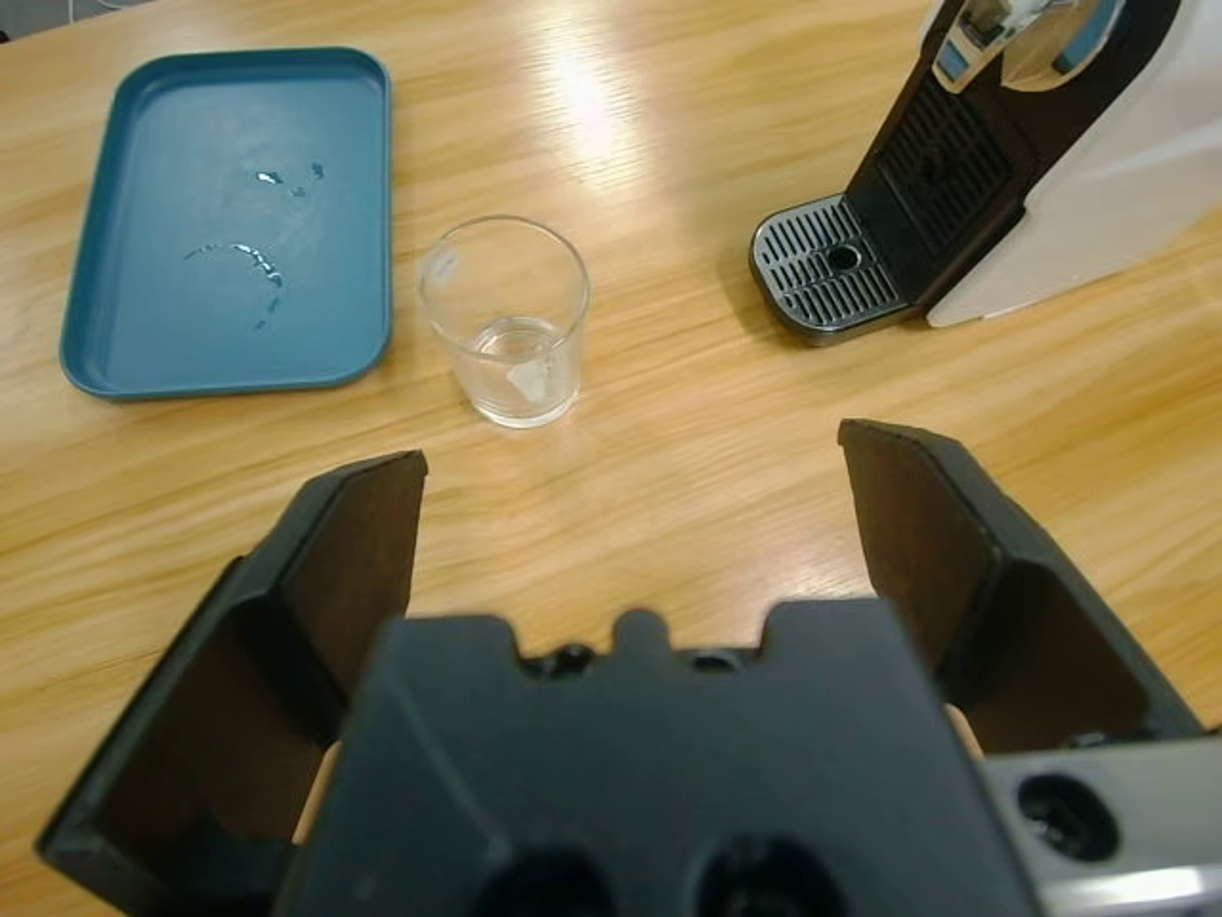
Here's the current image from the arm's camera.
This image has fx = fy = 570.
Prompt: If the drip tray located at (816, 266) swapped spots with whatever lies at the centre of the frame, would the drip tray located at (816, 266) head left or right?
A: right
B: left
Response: B: left

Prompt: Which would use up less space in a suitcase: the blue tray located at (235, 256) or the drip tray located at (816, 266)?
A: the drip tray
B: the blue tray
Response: A: the drip tray

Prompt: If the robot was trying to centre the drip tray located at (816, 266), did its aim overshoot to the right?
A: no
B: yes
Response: A: no

